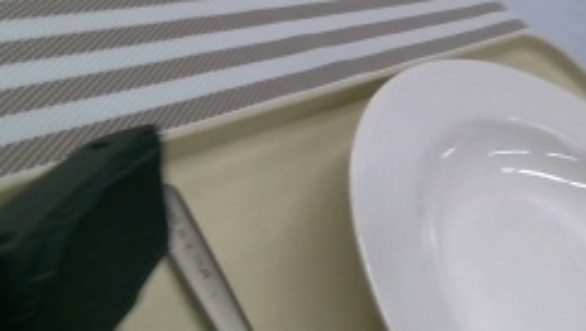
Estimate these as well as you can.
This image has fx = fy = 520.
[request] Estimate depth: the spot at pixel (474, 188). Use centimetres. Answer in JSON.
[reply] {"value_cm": 22.3}
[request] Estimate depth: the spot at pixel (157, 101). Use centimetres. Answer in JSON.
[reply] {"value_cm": 20.8}
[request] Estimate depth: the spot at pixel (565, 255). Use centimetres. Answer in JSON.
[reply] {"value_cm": 21.8}
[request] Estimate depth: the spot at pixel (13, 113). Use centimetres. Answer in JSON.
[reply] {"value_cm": 18.3}
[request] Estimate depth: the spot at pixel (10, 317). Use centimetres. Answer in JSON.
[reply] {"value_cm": 6.2}
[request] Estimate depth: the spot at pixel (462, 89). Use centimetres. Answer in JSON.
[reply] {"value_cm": 23.0}
